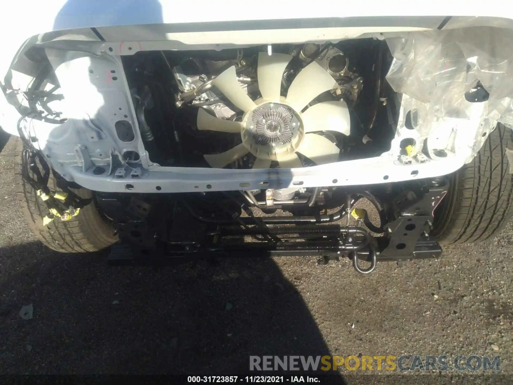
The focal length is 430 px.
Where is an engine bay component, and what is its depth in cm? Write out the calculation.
Position in the image: (279, 117)
Endpoints: (197, 120), (348, 113)
Span in the image = √((348 − 197)² + (120 − 113)²) = 151 px
Actual span ≈ 42.8 cm
Depth = focal length × actual span ÷ span in the image = 430 × 42.8 ÷ 151 = 121.9 cm
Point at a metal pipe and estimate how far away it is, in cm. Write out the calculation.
Position in the image: (269, 219)
Endpoints: (191, 214), (338, 219)
Span in the image = √((338 − 191)² + (219 − 214)²) = 147 px
Actual span ≈ 50.1 cm
Depth = focal length × actual span ÷ span in the image = 430 × 50.1 ÷ 147 = 146.6 cm
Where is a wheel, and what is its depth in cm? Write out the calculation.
Position in the image: (58, 229)
Endpoints: (16, 185), (107, 247)
Span in the image = √((107 − 16)² + (247 − 185)²) = 110 px
Actual span ≈ 35.7 cm
Depth = focal length × actual span ÷ span in the image = 430 × 35.7 ÷ 110 = 139.6 cm
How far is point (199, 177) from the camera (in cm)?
115.0
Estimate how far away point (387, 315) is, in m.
1.35
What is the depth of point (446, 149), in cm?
114.0
